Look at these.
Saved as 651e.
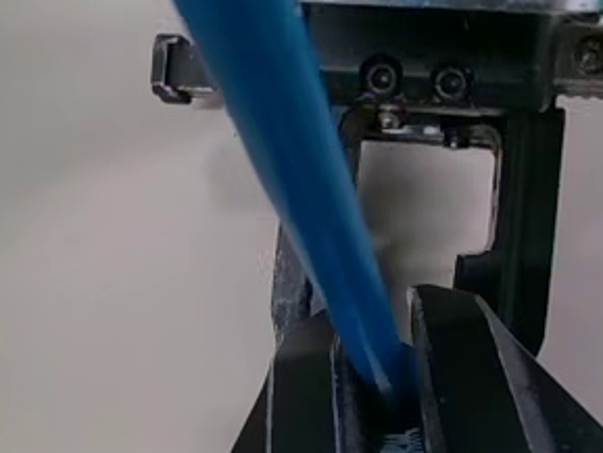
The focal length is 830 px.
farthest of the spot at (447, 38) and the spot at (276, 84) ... The spot at (447, 38)
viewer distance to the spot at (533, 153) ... 128 millimeters
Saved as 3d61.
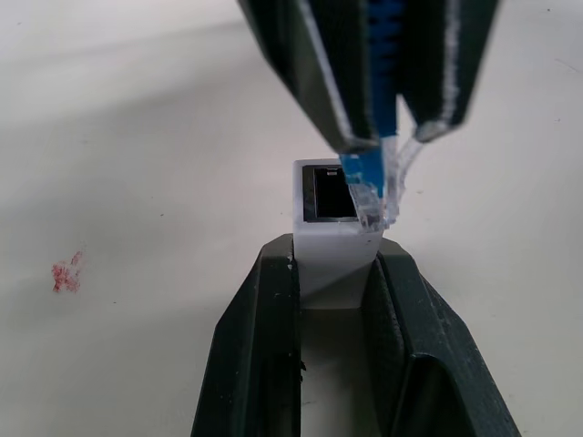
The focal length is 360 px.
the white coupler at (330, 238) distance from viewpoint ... 72 millimeters
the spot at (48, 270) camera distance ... 111 millimeters
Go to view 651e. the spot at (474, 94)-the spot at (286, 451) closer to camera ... The spot at (286, 451)
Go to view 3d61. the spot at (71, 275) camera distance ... 110 millimeters
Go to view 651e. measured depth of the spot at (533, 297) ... 132 millimeters
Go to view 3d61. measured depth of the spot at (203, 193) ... 126 millimeters
